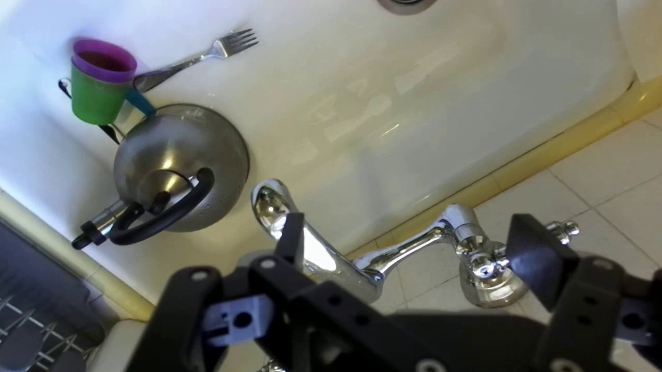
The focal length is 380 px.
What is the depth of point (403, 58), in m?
0.571
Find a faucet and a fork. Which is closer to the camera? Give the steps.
Faucet: pixel (493, 287), depth ≈ 37.1 cm
Fork: pixel (235, 42), depth ≈ 55.5 cm
Compare the depths: 37.1 < 55.5
Closer to the camera: faucet
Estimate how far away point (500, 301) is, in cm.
37.0
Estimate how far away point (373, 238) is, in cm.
54.7
